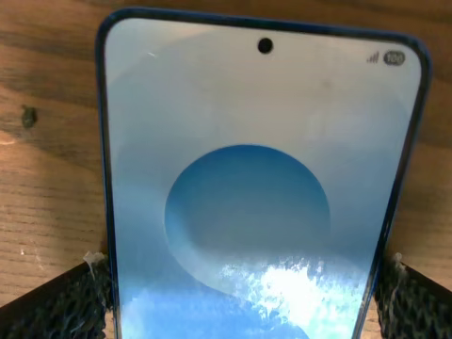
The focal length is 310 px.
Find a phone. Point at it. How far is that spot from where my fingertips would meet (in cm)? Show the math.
Where the fingertips would meet: at (244, 278), depth ≈ 9.5 cm
Phone: at (260, 109), depth ≈ 7.4 cm
Forward = object depth - fingertip depth = 7.4 - 9.5 = -2.1 cm
Right of the fingertips ≈ 0.4 cm
Down from the fingertips ≈ -4.8 cm
Total distance = √(forward² + right² + down²) = √((-2.1)² + 0.4² + (-4.8)²) = 5.3 cm
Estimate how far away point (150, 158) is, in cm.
7.8
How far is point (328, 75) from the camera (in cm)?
7.2
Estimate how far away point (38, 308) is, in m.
0.070
